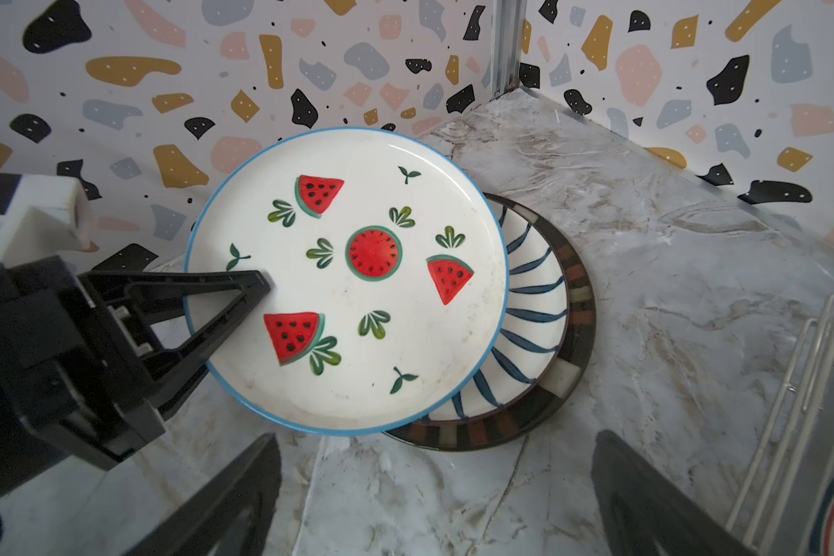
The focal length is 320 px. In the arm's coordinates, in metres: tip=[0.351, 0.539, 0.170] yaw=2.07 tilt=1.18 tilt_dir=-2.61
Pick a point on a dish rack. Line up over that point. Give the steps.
Dish rack: pixel (823, 414)
Where the gripper would land: (452, 509)
Offset right in the picture ≈ 0.254 m
Offset up in the picture ≈ 0.045 m
Picture right, in the arm's axes = (cos(yaw), sin(yaw)) = (cos(2.07), sin(2.07)) = (-0.479, 0.878)
Picture up, in the arm's axes = (-sin(yaw), cos(yaw)) = (-0.878, -0.479)
Move = offset right · picture right + offset up · picture up = 0.254 · (-0.479, 0.878) + 0.045 · (-0.878, -0.479) = (-0.161, 0.201) m
Target = tip + move = (0.351, 0.539) + (-0.161, 0.201) = (0.190, 0.740) m
Length of the move = √((-0.161)² + 0.201²) = 0.258 m
Lined up before the move (within 0.02 m)? 0.258 ≥ 0.02, so no
